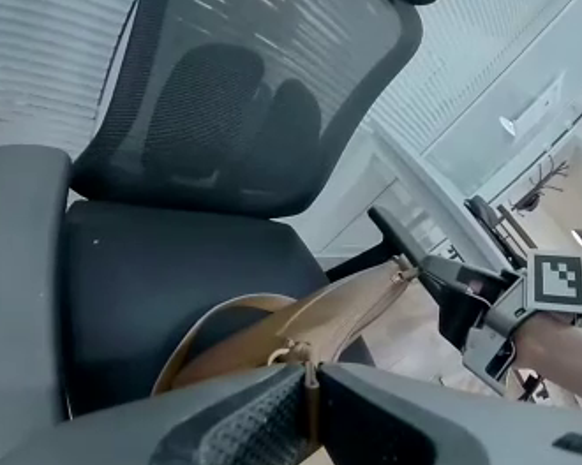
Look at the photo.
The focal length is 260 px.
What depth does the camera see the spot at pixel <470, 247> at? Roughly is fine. about 56 cm
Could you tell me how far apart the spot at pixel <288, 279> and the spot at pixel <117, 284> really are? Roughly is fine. about 30 cm
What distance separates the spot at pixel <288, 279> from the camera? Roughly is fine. about 52 cm
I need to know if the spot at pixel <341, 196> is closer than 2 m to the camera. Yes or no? yes
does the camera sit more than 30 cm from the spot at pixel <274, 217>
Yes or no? yes
